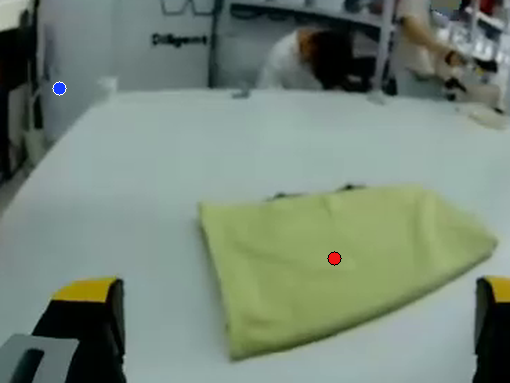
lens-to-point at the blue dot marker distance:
81.1 inches
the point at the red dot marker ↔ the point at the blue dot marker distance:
106.3 inches
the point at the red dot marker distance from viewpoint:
12.8 inches
